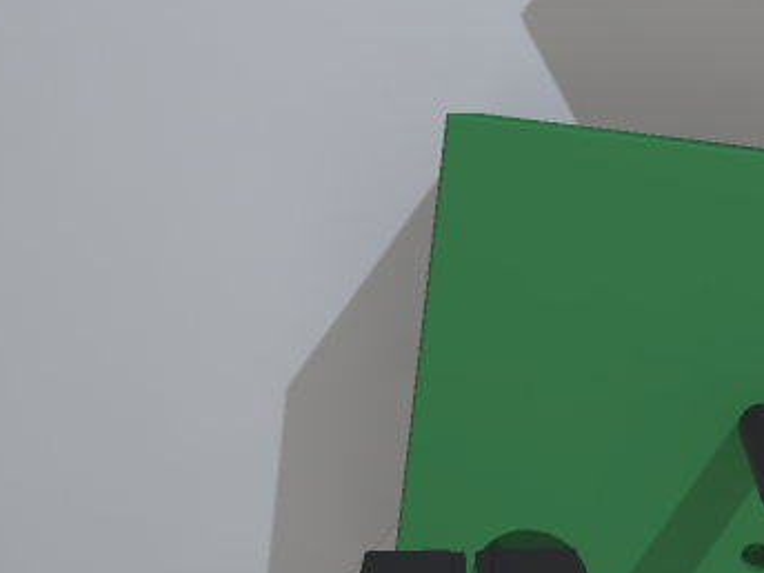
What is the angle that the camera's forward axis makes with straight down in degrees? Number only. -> 15
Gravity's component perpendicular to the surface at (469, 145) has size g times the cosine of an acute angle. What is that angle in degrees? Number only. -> 0
